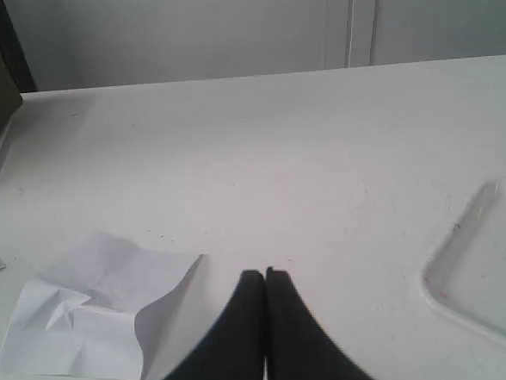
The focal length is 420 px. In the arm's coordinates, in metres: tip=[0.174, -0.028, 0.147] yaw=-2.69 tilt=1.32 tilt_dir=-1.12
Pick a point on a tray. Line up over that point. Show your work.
Tray: at (493, 258)
Going straight down, the gripper lands: below the image
Error right in the image ≈ 0.182 m
Error up in the image ≈ 0.169 m
Image right, in the arm's axes = (cos(yaw), sin(yaw)) = (cos(-2.69), sin(-2.69)) = (-0.900, -0.436)
Image up, in the arm's axes = (-sin(yaw), cos(yaw)) = (0.436, -0.900)
Move = error right × image right + error up × image up = 0.182 × (-0.900, -0.436) + 0.169 × (0.436, -0.900) = (-0.090, -0.231) m
Goal = tip + move = (0.174, -0.028) + (-0.090, -0.231) = (0.084, -0.259) m
Distance to move = √((-0.090)² + (-0.231)²) = 0.248 m
Lined up already (within 0.02 m)? 0.248 ≥ 0.02, so no
